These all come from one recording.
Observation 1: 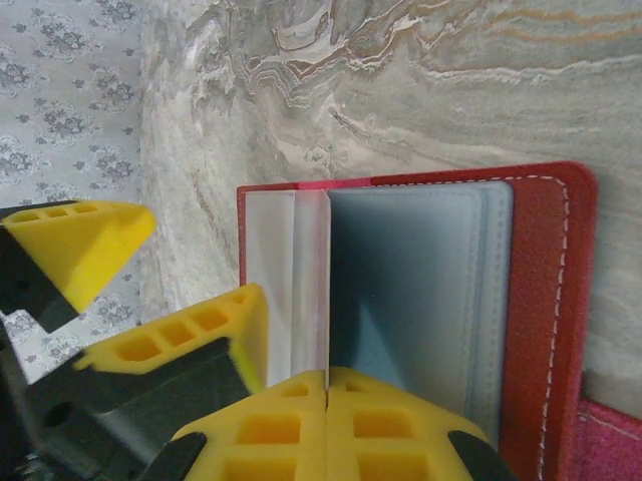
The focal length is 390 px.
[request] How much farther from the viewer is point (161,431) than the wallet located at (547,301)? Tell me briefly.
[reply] It's 3.4cm farther away.
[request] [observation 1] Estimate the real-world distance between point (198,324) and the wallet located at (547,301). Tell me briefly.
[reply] Looks like 9.7cm.
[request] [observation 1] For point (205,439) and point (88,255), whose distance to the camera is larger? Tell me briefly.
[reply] Looks like point (88,255).
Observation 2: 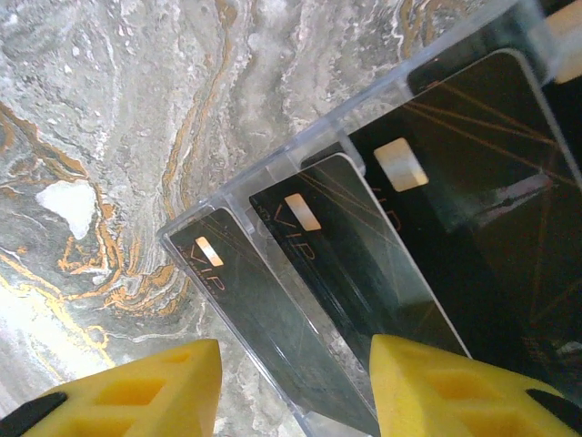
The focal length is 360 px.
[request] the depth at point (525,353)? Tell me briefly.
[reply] About 7.0cm.
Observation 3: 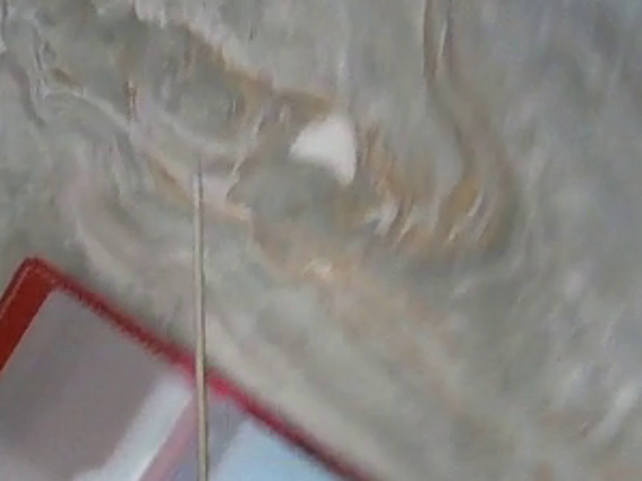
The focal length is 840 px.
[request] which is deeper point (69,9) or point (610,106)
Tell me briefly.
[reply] Farther: point (69,9)
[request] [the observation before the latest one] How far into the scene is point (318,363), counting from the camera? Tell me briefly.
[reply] 10.9cm, roughly.
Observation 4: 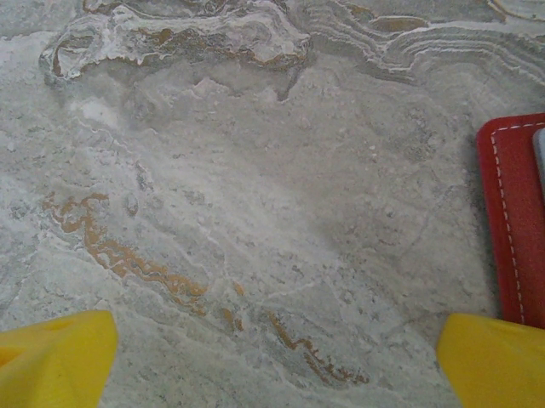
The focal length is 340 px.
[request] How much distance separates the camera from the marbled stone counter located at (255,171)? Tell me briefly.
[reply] Estimated at 10.8cm.
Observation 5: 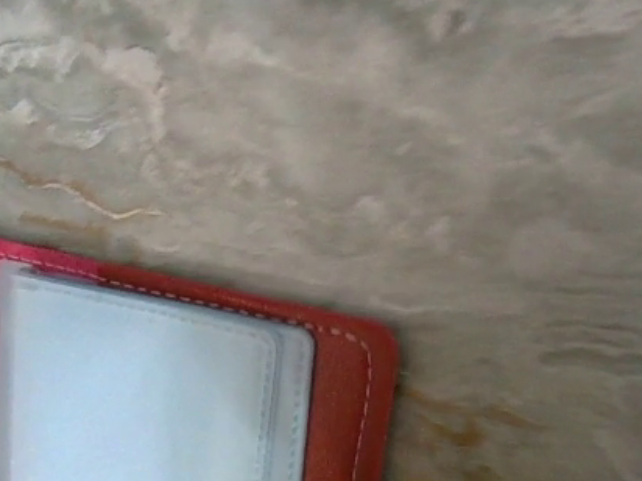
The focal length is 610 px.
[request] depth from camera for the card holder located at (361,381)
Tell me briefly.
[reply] 9.8cm.
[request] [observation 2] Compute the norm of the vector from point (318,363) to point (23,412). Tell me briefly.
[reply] Roughly 7.4cm in a straight line.
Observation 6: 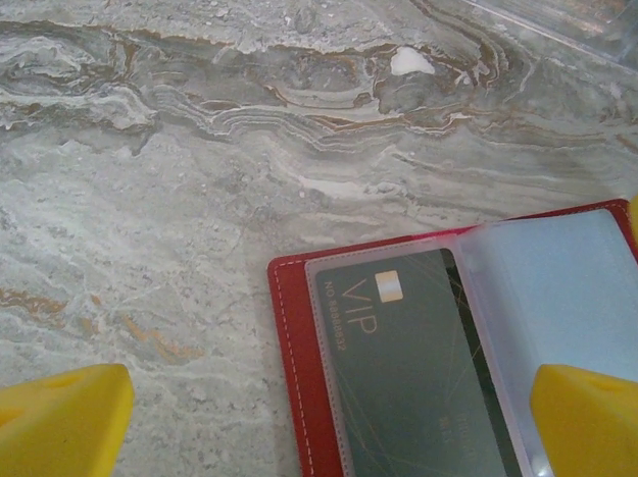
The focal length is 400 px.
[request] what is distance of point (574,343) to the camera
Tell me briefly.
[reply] Depth: 14.7cm.
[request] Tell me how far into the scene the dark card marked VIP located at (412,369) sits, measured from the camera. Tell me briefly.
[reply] The camera is 13.9cm from the dark card marked VIP located at (412,369).
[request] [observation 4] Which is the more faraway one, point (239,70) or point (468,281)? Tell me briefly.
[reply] Point (239,70) is more distant.
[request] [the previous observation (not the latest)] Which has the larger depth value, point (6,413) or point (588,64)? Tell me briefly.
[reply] It would be point (6,413).
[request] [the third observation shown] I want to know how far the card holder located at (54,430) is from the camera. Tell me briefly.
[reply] It's 25.1cm away.
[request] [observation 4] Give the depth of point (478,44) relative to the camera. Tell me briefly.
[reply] Around 9.8cm.
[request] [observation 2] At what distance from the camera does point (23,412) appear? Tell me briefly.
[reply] About 5.9cm.
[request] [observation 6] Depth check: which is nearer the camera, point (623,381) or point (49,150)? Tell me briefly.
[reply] Point (623,381) is closer to the camera.
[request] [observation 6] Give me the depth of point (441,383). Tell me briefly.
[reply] The camera is 13.8cm from point (441,383).
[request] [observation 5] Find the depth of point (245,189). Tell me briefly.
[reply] Around 10.7cm.
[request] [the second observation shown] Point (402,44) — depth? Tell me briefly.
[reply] Maybe 14.4cm.
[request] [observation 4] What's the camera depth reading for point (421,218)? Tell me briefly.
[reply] Its depth is about 9.6cm.
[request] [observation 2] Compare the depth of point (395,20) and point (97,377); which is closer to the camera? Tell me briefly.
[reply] Closer: point (97,377)
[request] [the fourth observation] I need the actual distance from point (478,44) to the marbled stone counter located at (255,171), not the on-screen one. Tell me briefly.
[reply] 7.7cm
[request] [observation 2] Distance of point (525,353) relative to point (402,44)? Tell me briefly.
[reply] Around 12.3cm, point to point.
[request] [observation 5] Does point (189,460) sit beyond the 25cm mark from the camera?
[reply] No
